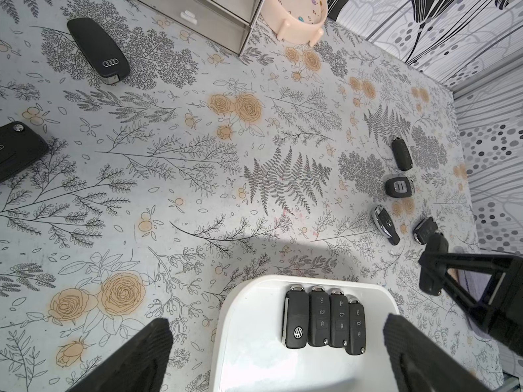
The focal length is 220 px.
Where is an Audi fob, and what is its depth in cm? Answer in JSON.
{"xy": [99, 48], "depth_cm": 23.7}
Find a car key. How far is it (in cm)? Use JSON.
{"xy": [354, 348], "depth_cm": 31.6}
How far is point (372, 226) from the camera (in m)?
0.40
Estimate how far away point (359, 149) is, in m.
0.42
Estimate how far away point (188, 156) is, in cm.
27.8
